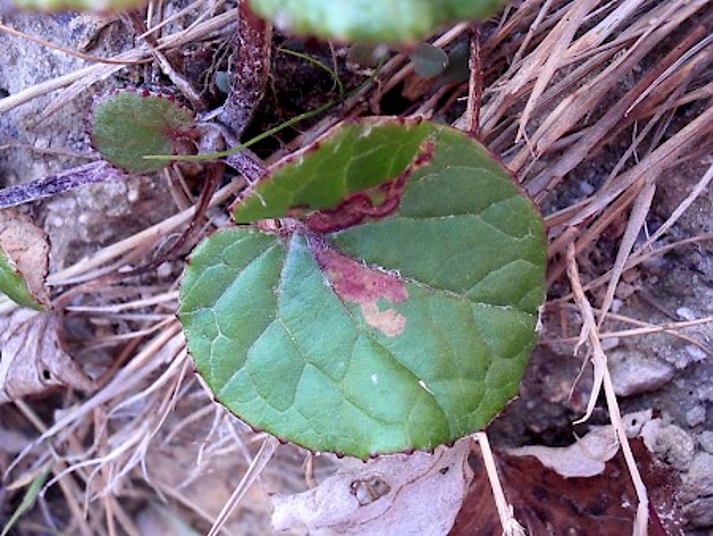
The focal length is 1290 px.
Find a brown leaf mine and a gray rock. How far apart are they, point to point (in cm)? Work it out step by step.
Brown leaf mine: at (365, 289), depth ≈ 17.3 cm
Gray rock: at (639, 373), depth ≈ 19.6 cm
Gap across the image ≈ 4.4 cm
Depth gap = 19.6 - 17.3 = 2.3 cm
Total distance = √(gap across the image² + depth gap²) = √(4.4² + 2.3²) = 5.0 cm
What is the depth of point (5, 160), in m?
0.21
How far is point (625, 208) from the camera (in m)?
0.19
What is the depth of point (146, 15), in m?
0.20
